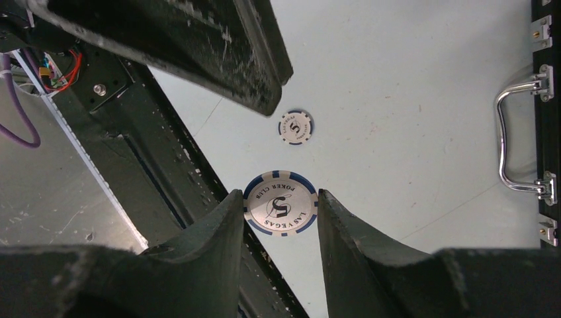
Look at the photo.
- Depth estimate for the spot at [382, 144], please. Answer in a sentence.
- The camera is 32.4 centimetres from the spot at [382, 144].
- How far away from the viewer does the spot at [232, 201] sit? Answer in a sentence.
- The camera is 11.7 centimetres from the spot at [232, 201].
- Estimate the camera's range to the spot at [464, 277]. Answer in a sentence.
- The depth is 3.2 centimetres.
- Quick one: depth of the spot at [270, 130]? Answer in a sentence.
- That's 33.8 centimetres.
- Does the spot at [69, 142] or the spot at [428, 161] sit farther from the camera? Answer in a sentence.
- My answer is the spot at [69, 142].
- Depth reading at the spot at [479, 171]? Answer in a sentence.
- The spot at [479, 171] sits about 31.5 centimetres away.
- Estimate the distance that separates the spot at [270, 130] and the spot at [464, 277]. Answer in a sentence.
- It comes to 31.2 centimetres.
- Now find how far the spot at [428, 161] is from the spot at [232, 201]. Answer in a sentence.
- I'd say 27.6 centimetres.
